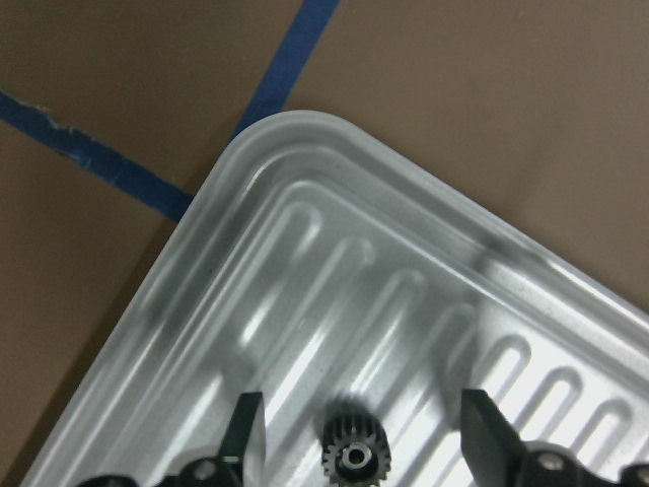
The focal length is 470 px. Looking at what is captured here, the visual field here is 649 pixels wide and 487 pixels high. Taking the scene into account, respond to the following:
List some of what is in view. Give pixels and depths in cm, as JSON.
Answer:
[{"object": "tray", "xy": [305, 203], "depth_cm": 14.8}]

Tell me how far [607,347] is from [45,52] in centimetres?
20.2

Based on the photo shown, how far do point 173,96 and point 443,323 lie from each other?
112mm

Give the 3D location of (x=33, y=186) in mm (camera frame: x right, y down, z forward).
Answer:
(-94, -18, 151)

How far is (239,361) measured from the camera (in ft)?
0.50

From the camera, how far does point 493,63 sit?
0.15 m

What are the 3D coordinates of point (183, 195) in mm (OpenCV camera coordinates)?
(-46, -15, 151)

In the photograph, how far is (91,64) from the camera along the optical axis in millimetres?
149

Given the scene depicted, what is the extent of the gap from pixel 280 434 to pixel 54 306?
85 mm

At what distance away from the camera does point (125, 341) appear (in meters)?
0.14

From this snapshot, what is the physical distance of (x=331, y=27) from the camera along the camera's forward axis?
0.15 m

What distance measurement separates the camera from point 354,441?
14.3cm

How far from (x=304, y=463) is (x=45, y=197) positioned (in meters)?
0.12

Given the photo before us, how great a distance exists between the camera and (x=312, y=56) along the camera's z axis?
0.15m

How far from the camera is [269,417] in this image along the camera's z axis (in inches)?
5.29
